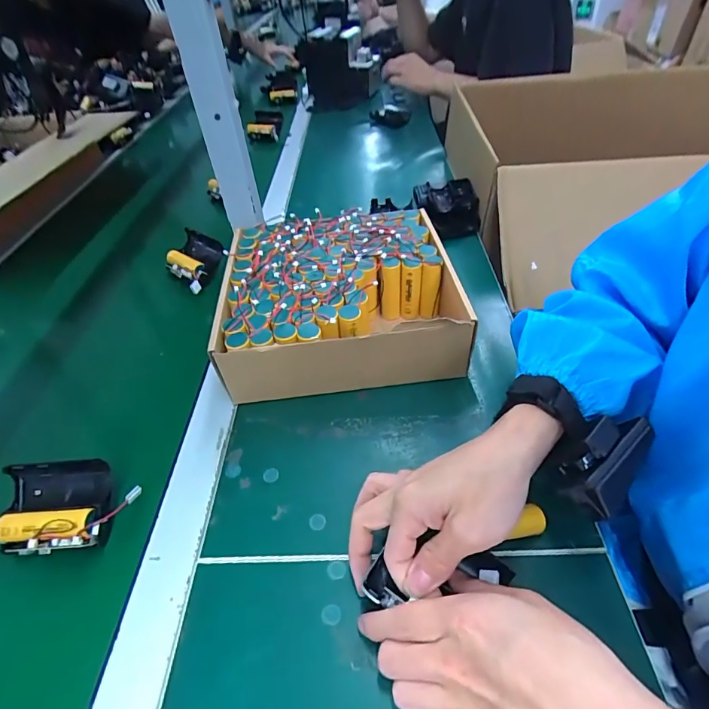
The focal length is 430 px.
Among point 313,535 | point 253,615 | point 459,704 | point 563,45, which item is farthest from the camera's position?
point 563,45

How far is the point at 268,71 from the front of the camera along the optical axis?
1684 millimetres

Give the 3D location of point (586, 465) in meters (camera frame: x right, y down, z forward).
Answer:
(0.141, 0.068, 0.261)

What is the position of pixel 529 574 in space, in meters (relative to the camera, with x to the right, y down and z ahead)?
(0.124, 0.156, 0.304)

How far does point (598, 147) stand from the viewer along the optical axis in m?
0.887

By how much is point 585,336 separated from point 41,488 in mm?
440

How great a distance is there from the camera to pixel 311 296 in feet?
1.375

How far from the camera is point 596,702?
0.187m

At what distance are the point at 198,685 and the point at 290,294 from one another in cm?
30.7

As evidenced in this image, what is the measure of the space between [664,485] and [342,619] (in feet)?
0.771

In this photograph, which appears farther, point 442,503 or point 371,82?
point 371,82

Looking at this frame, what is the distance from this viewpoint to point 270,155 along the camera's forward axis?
1.003m

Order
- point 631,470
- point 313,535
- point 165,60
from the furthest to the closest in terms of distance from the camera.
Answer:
point 165,60, point 313,535, point 631,470

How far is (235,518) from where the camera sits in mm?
343

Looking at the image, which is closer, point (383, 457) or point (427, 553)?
point (427, 553)

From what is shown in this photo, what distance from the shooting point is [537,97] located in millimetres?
832

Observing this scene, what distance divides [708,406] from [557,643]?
0.167 m

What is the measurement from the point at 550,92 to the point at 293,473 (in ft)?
2.871

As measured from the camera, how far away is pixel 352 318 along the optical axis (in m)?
0.399

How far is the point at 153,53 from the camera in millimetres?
1562

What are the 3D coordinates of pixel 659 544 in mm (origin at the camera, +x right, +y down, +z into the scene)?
(206, 128, 289)

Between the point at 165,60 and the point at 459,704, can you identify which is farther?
the point at 165,60

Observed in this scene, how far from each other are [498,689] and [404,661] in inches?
2.04
